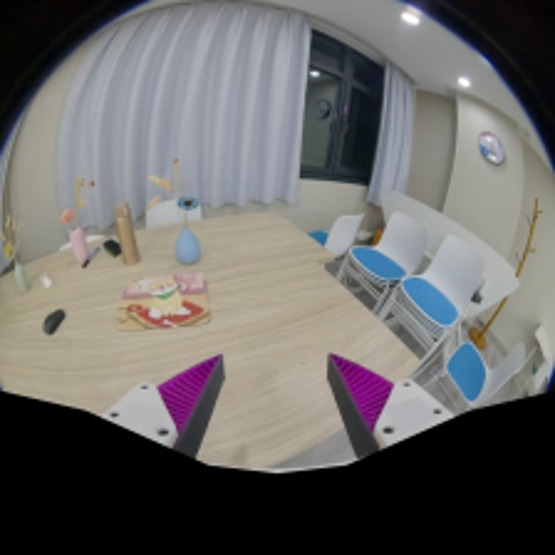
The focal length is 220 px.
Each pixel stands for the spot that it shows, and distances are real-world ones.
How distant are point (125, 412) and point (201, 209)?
1.44 metres

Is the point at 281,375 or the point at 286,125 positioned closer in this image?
the point at 281,375

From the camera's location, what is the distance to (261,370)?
40.4cm

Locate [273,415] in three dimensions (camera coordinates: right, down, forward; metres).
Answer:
(-0.007, 0.245, 0.327)

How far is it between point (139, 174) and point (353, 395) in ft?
4.53

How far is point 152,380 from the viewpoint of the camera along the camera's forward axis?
1.095 feet

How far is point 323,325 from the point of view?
526 mm

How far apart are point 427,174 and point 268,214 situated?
2245 mm

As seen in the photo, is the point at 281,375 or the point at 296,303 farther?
the point at 296,303

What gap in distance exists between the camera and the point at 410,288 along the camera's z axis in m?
1.13

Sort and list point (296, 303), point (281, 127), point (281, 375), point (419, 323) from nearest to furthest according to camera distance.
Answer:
point (281, 375), point (296, 303), point (419, 323), point (281, 127)

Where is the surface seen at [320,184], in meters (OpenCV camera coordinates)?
(0.370, -0.790, 1.726)

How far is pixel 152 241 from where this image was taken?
0.76 metres

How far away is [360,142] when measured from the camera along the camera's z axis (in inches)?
70.51

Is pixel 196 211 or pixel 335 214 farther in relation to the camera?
pixel 335 214

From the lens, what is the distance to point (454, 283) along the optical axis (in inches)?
44.23

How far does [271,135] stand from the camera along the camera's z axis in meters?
1.19

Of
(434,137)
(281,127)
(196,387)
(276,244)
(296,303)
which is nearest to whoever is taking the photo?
(196,387)

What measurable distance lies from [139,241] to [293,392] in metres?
0.79

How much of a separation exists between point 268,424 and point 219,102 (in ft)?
4.65

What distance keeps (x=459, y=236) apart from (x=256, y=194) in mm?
1625

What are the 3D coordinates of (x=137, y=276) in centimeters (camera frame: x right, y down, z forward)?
(-44.0, -0.1, 57.8)

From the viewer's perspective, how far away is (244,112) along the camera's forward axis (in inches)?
40.17
